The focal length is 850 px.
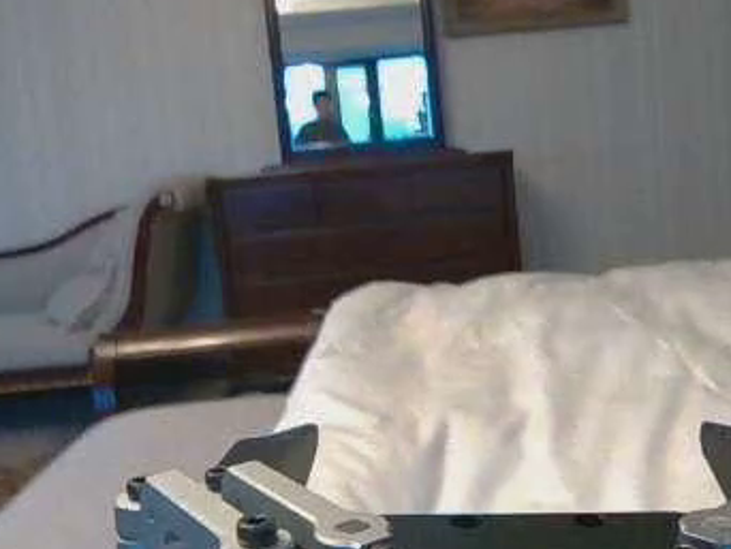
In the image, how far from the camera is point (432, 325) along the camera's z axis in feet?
4.52

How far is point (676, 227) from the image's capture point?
362.8 cm

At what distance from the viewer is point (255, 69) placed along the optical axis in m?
3.60

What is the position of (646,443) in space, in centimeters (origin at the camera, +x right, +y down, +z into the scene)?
(25.5, 15.4, 74.6)

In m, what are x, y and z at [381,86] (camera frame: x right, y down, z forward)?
(0.073, -0.798, 3.570)

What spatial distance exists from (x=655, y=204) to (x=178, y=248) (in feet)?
6.62

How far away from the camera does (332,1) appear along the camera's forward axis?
11.547 ft

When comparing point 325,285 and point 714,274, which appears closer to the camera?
point 714,274

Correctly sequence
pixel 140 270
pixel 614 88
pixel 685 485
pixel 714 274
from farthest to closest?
pixel 614 88
pixel 140 270
pixel 714 274
pixel 685 485

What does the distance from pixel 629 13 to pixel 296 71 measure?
145.2 centimetres

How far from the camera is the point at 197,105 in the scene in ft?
11.91

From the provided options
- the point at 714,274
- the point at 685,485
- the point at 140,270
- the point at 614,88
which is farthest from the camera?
the point at 614,88

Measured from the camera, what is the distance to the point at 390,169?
3.17 meters

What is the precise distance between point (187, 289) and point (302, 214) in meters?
0.60

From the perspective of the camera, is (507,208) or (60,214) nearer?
(507,208)

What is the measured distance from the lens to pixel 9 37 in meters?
3.62

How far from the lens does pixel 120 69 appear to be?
3619 mm

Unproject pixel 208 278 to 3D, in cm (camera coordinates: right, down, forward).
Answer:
(-64.6, 1.5, 363.7)

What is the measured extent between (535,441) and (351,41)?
298.7 cm

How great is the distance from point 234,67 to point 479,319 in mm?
2537

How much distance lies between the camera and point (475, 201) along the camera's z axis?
317.5 centimetres

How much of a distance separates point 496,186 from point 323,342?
2.02 m

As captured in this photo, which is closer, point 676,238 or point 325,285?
point 325,285
